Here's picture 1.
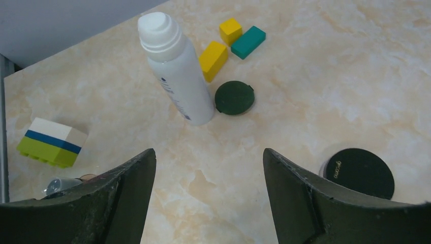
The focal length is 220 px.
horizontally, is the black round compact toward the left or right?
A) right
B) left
A
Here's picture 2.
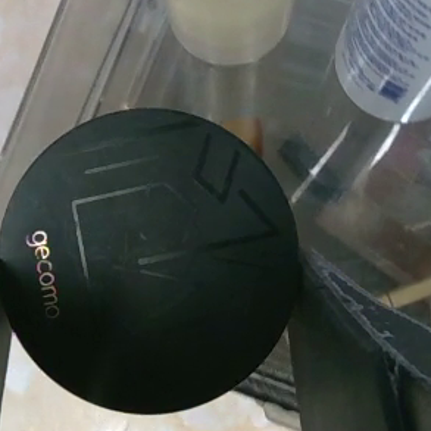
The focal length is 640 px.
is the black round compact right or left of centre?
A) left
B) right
A
